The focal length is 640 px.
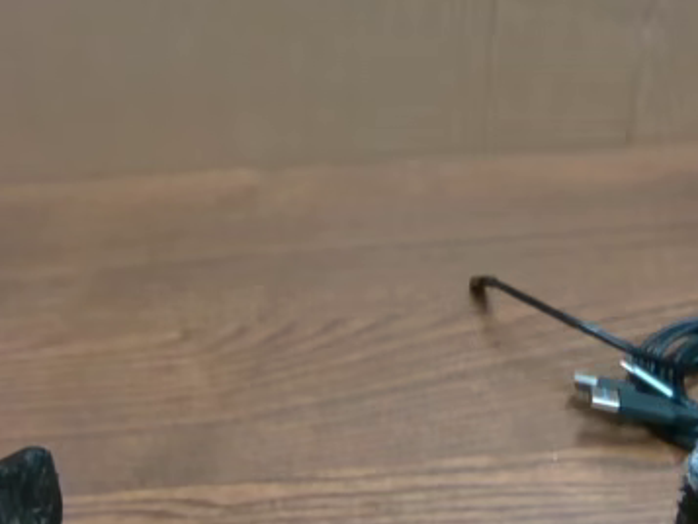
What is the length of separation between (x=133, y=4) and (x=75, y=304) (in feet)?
0.88

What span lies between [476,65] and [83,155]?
1.235 ft

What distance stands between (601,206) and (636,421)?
9.59 inches

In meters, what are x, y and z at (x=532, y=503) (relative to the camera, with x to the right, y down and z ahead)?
(0.083, 0.108, 0.280)

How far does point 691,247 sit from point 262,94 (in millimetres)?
382

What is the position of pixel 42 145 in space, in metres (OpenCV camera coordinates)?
(-0.284, -0.108, 0.601)

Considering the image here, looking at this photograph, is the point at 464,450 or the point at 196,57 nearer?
the point at 464,450

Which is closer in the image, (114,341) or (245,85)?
(114,341)

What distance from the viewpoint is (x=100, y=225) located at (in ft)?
1.75

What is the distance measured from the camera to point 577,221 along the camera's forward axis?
49.5cm

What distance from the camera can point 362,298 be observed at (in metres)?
0.42

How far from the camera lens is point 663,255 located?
446 millimetres

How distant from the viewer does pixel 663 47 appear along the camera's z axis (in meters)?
0.58

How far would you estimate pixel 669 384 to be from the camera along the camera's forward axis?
0.993ft

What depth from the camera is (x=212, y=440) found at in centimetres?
32.5

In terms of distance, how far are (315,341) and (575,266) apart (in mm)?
192

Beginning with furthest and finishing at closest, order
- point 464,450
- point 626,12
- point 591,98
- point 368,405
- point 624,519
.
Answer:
point 591,98 → point 626,12 → point 368,405 → point 464,450 → point 624,519

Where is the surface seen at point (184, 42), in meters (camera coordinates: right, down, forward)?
(-0.142, -0.192, 0.560)

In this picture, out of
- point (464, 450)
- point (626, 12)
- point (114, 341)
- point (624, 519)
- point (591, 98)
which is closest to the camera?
point (624, 519)

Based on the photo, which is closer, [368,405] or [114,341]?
[368,405]

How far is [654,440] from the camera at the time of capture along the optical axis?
0.30 meters

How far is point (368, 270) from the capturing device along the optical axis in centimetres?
45.0

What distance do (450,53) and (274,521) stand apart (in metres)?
0.44
